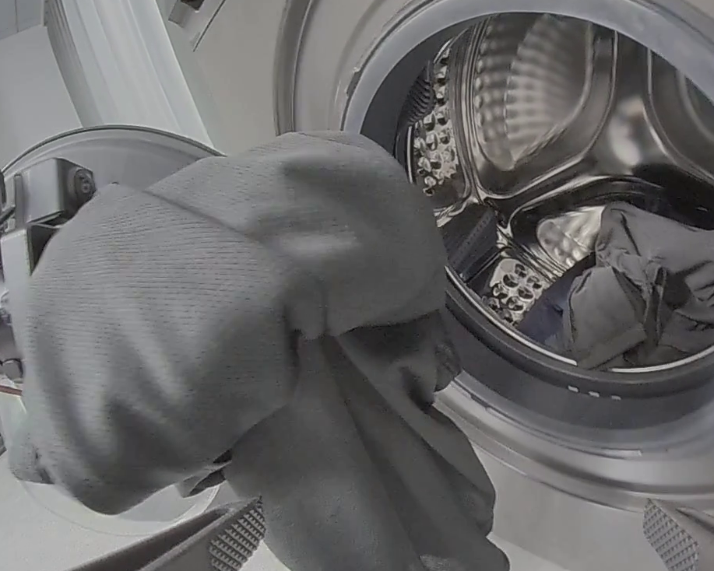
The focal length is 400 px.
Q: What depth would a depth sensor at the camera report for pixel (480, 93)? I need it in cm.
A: 49.1cm.
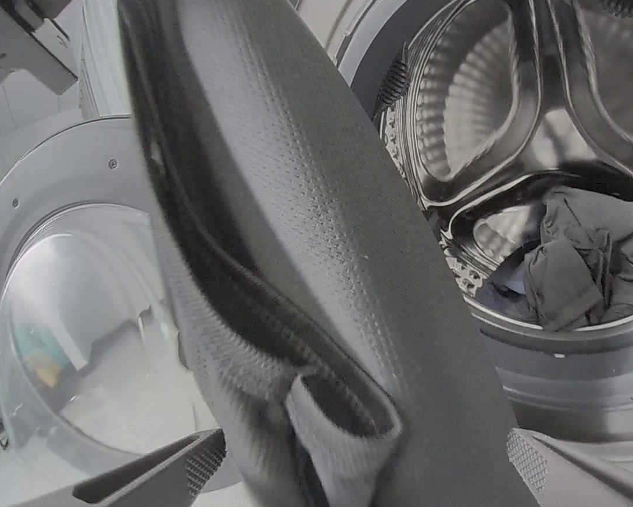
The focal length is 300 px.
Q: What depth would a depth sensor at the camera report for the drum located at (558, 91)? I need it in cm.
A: 27.8cm.
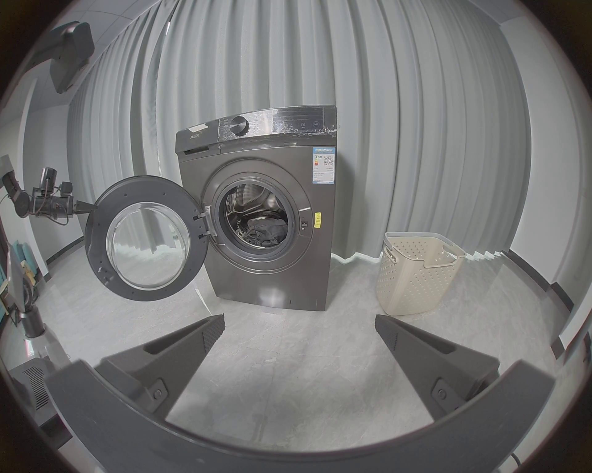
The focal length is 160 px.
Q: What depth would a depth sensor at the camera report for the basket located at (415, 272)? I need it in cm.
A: 54.4cm.
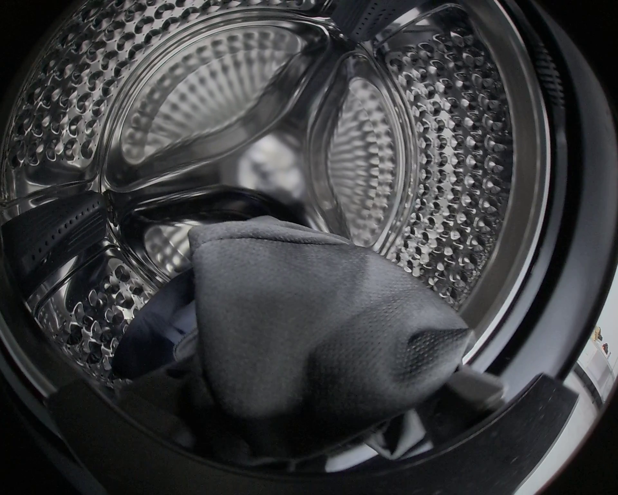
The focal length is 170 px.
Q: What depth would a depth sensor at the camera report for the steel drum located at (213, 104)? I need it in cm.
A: 14.0cm.
